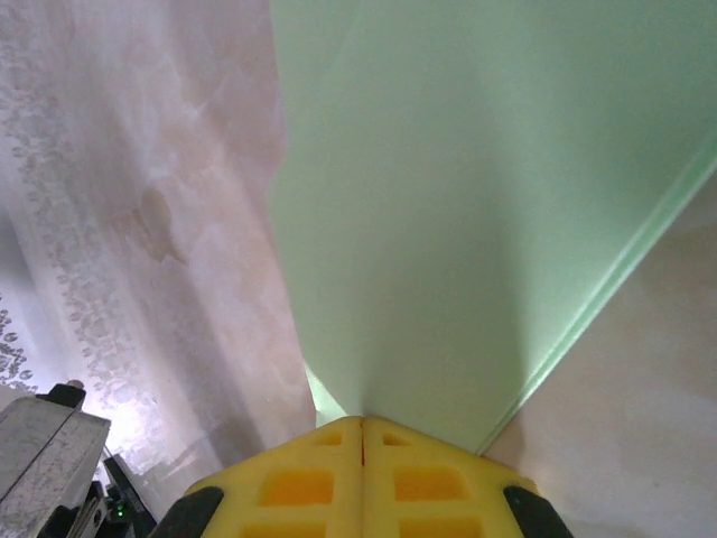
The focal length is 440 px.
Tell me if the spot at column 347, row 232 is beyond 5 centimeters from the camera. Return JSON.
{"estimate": true}
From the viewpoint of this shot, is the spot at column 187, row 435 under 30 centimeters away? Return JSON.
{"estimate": true}
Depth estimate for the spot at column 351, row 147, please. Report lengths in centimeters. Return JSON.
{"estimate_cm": 7.3}
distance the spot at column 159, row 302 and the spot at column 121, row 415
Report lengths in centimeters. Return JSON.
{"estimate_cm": 22.1}
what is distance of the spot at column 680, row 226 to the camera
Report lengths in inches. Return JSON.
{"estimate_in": 1.7}
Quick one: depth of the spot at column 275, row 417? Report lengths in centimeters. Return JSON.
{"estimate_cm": 12.9}
